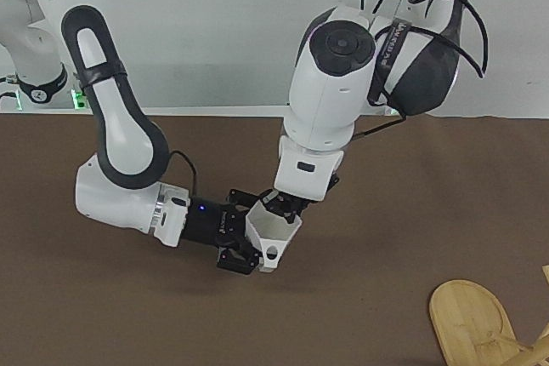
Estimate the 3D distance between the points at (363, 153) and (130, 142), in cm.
66.1
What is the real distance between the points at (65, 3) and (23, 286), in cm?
51.2
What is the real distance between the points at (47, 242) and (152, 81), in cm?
106.8
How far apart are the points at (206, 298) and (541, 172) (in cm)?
81.3
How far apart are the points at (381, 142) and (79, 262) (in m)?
0.73
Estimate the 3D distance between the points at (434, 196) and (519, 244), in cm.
18.5
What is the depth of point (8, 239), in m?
1.04
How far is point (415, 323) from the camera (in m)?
0.94
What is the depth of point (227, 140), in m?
1.21
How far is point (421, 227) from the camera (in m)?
1.07
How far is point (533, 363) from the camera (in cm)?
76.8
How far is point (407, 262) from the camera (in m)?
1.01
